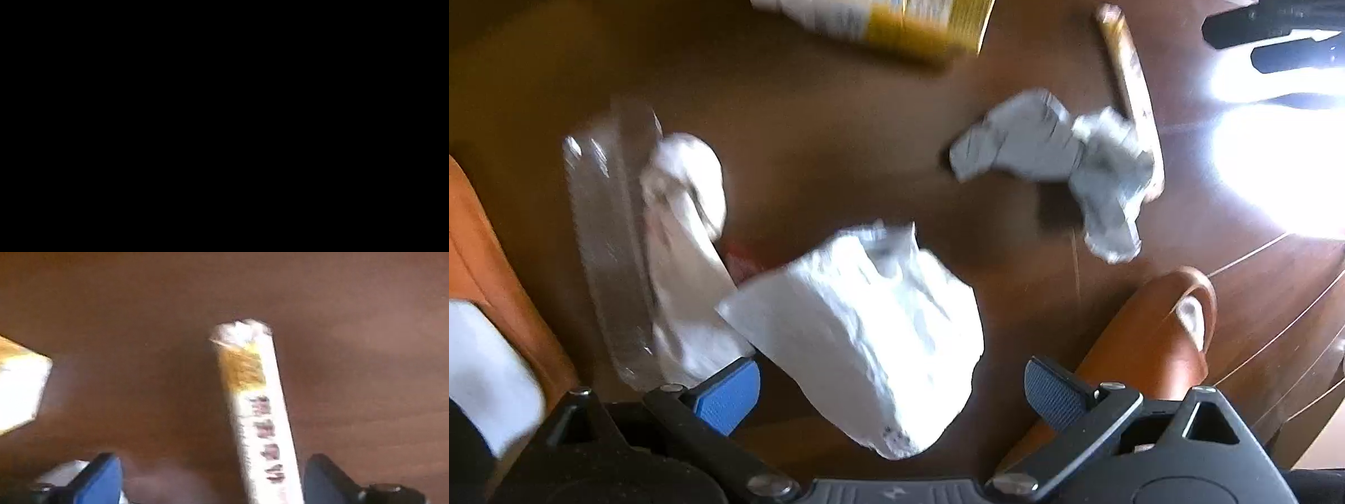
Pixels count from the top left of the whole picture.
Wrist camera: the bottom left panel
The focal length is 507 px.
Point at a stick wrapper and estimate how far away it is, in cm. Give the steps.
Location: (265, 450)
Edges: (237, 455), (293, 444)
Apparent size = sqrt((293 - 237)^2 + (455 - 444)^2) = 57 px
True size ≈ 3.1 cm
Distance from the camera = focal length * true size / apparent size = 507 * 3.1 / 57 = 27.6 cm
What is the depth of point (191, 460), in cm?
28.9
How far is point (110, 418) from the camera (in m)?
0.29
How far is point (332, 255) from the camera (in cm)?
27.4
